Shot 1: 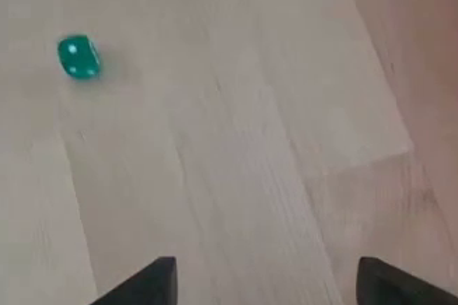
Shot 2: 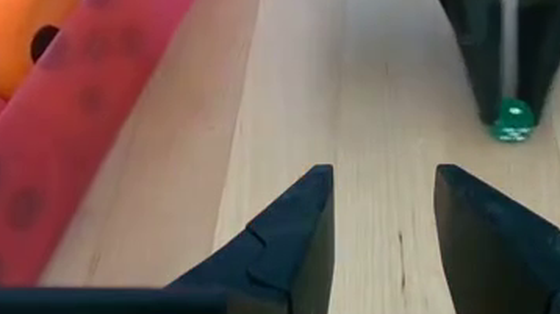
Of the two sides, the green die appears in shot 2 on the right.
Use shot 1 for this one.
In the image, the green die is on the left.
